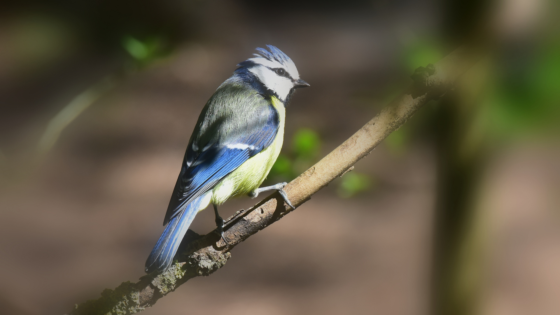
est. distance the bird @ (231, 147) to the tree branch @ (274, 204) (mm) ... 35
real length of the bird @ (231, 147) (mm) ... 117
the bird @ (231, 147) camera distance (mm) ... 180
